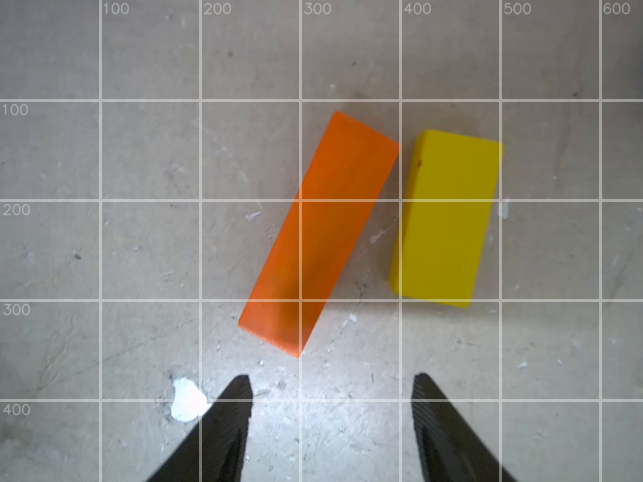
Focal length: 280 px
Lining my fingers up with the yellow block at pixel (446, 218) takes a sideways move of 0.044 m right.
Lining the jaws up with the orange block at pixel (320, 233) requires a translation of 0.004 m left and 0.037 m up.
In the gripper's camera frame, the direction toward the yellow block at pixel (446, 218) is up.
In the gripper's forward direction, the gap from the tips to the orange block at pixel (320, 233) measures 0.036 m.
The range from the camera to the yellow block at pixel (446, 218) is 0.107 m.
